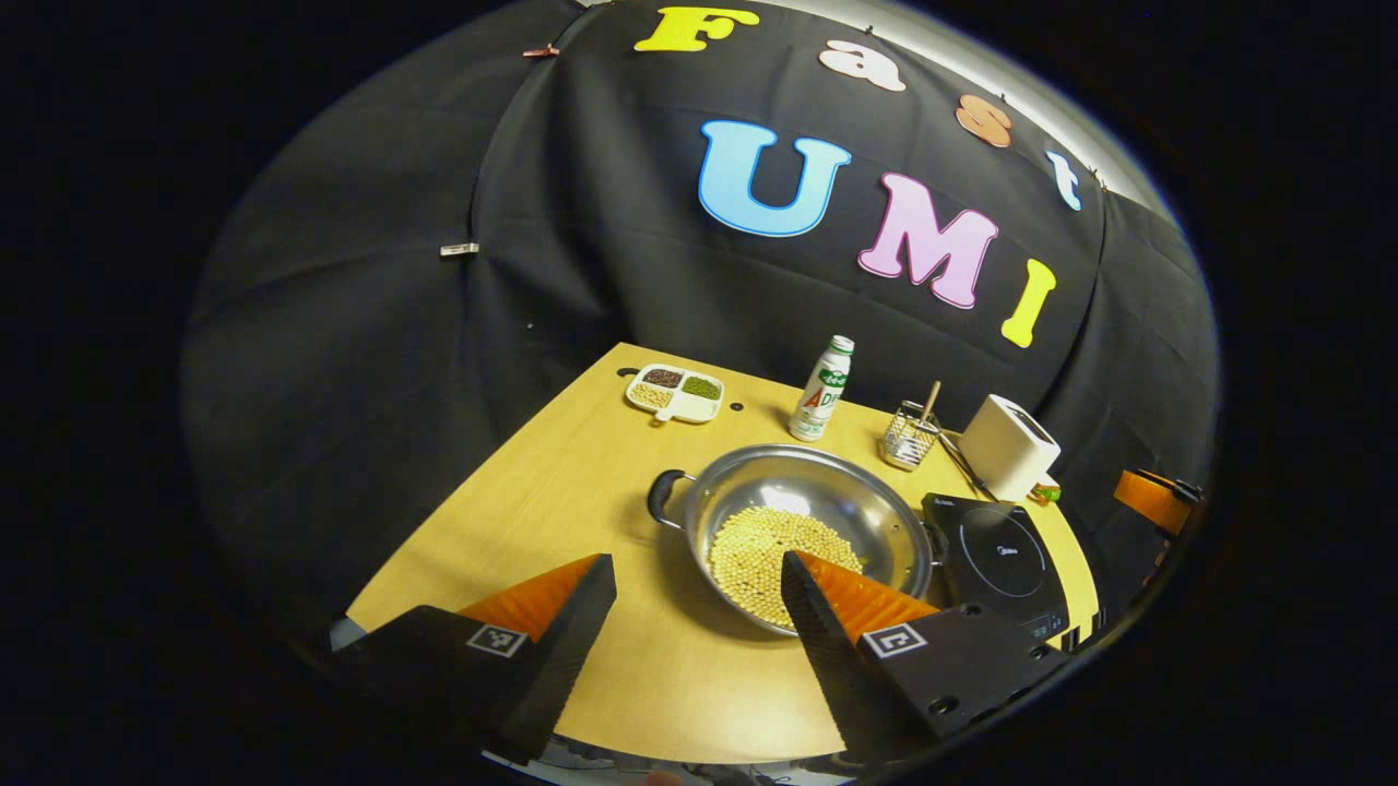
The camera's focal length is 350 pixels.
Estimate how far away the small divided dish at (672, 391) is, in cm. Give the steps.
Physical size ≈ 16.6 cm
Edges: (630, 382), (719, 407)
Apparent size = sqrt((719 - 630)^2 + (407 - 382)^2) = 92 px
Depth = focal length * physical size / apparent size = 350 * 16.6 / 92 = 63.2 cm
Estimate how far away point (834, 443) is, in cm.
59.8
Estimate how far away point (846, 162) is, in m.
0.579
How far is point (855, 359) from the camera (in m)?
0.824
